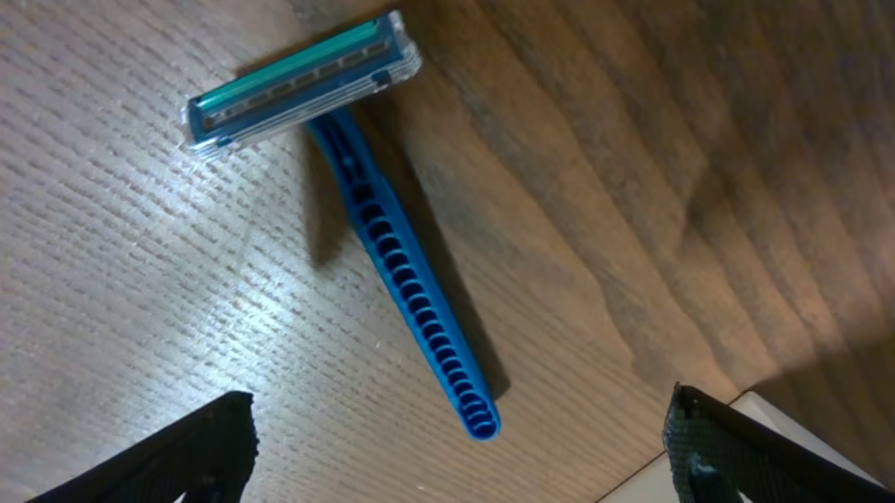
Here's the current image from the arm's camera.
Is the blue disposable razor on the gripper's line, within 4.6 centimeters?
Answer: No.
